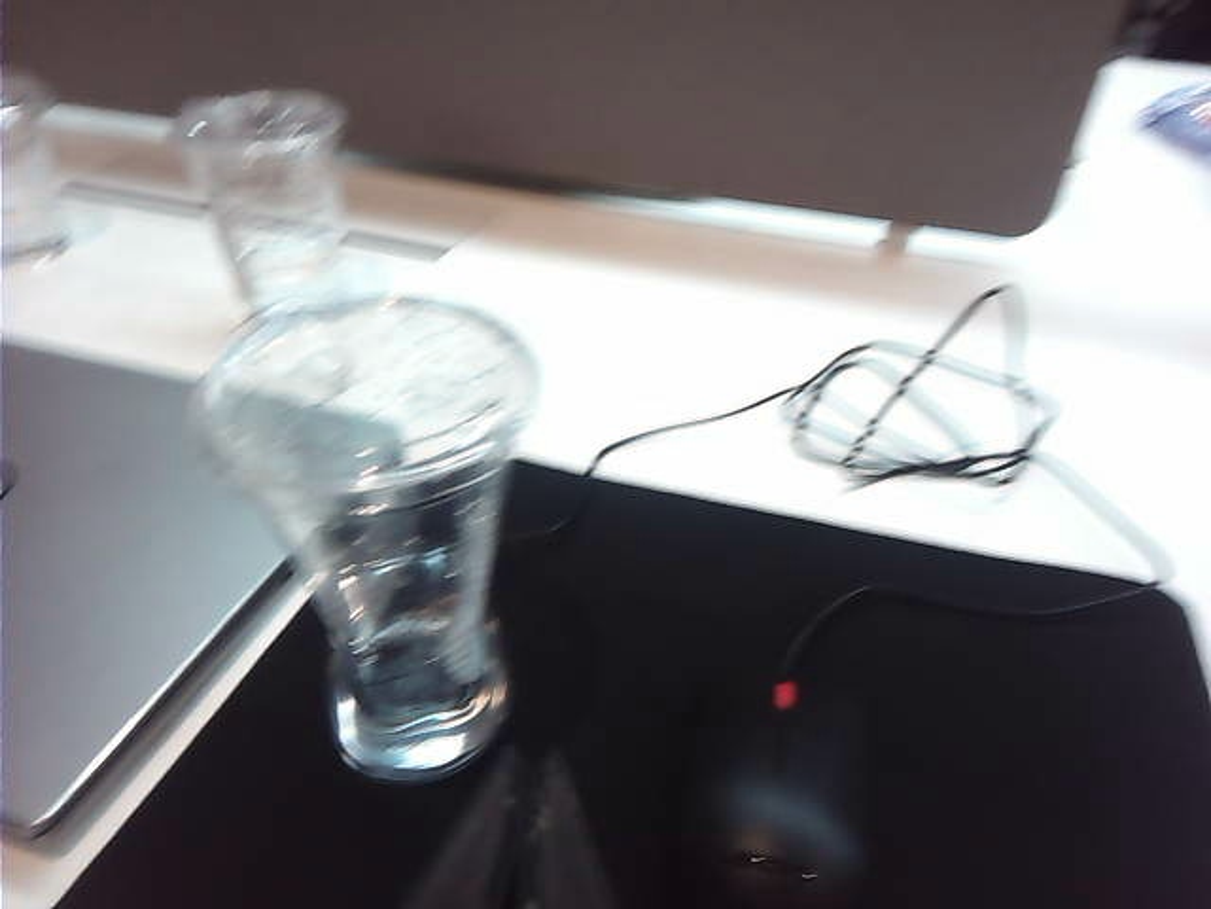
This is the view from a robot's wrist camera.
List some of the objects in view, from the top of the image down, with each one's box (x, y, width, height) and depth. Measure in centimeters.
1. clear drinking glass: [0, 70, 66, 191]; 62.4 cm
2. clear drinking glass: [176, 91, 170, 218]; 48.0 cm
3. thin black cable: [509, 286, 662, 392]; 49.7 cm
4. clear drinking glass: [195, 297, 340, 483]; 21.3 cm
5. silver laptop: [0, 343, 284, 492]; 36.2 cm
6. black mouse pad: [62, 464, 1149, 445]; 30.8 cm
7. thin black cable: [772, 576, 390, 197]; 34.2 cm
8. black computer mouse: [681, 680, 188, 229]; 25.8 cm

